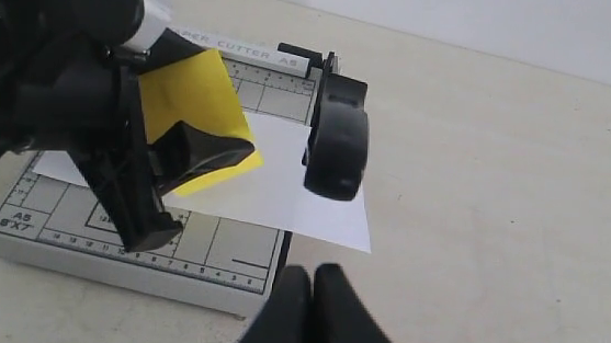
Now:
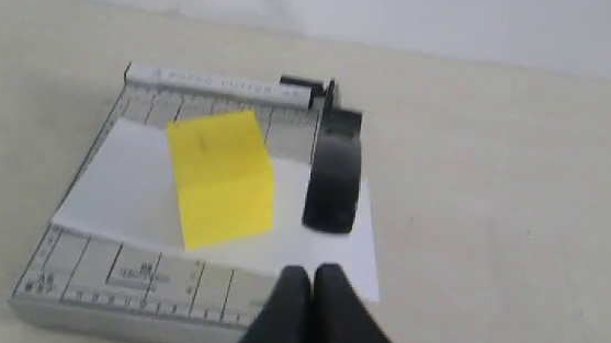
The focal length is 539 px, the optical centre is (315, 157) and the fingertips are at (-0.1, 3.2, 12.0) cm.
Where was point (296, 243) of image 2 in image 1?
[291, 201]
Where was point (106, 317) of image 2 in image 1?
[83, 260]
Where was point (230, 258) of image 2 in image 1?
[218, 209]
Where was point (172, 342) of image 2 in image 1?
[150, 291]
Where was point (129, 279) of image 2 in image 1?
[110, 224]
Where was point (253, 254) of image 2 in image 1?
[241, 210]
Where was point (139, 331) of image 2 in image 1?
[116, 277]
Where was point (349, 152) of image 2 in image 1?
[355, 120]
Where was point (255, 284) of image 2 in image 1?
[240, 240]
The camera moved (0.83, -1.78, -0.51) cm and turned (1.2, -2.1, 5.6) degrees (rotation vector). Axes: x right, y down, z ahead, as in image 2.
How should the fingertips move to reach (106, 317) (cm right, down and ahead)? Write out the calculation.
Same point in image 1: (83, 260)
Lens distortion: small
Corrected for the turn = (83, 260) rotated by (-1.2, 2.1, -5.6) degrees = (117, 291)
Disparity in y = 291 − 317 = -26 px
Pixels from centre = 291 − 157 = 134 px
Depth = (focal length × move down − pixels from centre × move ahead) / disparity = (539 × (-1.78) − 134 × (-0.51)) / (-26) = (-959.42 − (-68.34)) / (-26) = -891.08 / (-26) = 34.3 cm
Right of the camera ≈ -13.1 cm
Down from the camera ≈ 10.0 cm
Offset = (right, down, depth) − fingertips = (-13.1, 10.0, 34.3) − (-0.1, 3.2, 12.0) = (-13.0, 6.8, 22.3) cm
Would the fingertips close on that exact spot? no
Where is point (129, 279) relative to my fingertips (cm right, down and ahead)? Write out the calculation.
Same point in image 1: (110, 224)
Lens distortion: small
Corrected for the turn = (110, 224) rotated by (-1.2, 2.1, -5.6) degrees = (140, 253)
Disparity in y = 253 − 279 = -26 px
Pixels from centre = 253 − 157 = 96 px
Depth = (focal length × move down − pixels from centre × move ahead) / disparity = (539 × (-1.78) − 96 × (-0.51)) / (-26) = (-959.42 − (-48.96)) / (-26) = -910.46 / (-26) = 35.0 cm
Right of the camera ≈ -11.9 cm
Down from the camera ≈ 7.9 cm
Offset = (right, down, depth) − fingertips = (-11.9, 7.9, 35.0) − (-0.1, 3.2, 12.0) = (-11.8, 4.7, 23.0) cm
Would the fingertips close on that exact spot? no
